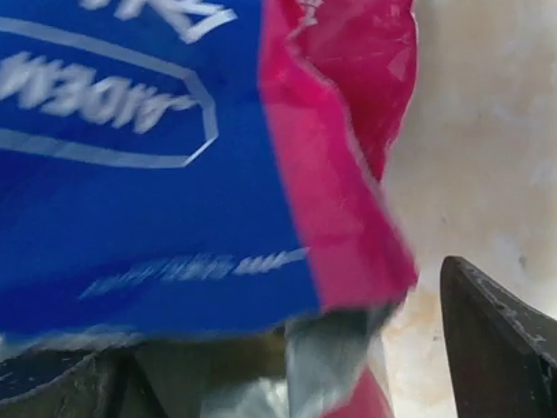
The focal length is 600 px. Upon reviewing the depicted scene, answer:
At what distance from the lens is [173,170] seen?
0.117 meters

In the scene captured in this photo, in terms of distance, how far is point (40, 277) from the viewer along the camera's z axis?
4.06 inches

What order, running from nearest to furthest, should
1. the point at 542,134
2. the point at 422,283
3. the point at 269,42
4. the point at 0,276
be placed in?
the point at 0,276 → the point at 269,42 → the point at 542,134 → the point at 422,283

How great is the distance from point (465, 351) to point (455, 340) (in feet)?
0.037

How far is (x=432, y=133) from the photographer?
307 millimetres

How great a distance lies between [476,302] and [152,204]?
0.063 meters

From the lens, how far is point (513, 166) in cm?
28.2

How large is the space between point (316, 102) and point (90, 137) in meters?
0.049

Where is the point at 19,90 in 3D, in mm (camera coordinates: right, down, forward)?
(-45, -21, 110)

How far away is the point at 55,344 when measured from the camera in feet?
0.305

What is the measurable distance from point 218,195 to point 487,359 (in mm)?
58

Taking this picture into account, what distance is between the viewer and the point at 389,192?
0.320m

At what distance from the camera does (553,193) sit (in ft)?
0.891

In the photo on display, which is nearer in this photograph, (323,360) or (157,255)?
(157,255)

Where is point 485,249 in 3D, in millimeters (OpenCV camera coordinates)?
(104, 20, 289)

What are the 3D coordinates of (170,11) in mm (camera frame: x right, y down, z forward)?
(-23, -42, 128)

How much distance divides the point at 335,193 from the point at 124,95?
46 millimetres

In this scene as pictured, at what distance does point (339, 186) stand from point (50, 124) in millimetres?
57

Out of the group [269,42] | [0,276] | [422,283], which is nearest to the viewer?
[0,276]

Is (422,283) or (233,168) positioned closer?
(233,168)

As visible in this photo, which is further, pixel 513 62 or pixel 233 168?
pixel 513 62

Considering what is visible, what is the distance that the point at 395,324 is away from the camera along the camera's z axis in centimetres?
31.7

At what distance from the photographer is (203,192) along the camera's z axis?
0.384 ft
